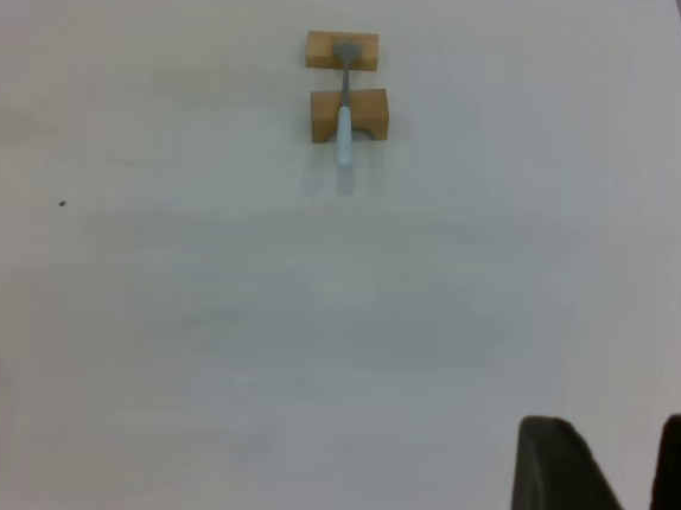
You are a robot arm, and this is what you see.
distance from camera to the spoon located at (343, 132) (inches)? Depth: 21.9 in.
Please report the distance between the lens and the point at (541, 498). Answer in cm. It's 9.4 cm away.
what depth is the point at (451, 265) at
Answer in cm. I'd estimate 54.0 cm.
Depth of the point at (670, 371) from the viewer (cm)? About 50.6 cm.
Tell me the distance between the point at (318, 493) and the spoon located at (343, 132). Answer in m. About 0.266 m apart.
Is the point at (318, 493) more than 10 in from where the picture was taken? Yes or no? yes
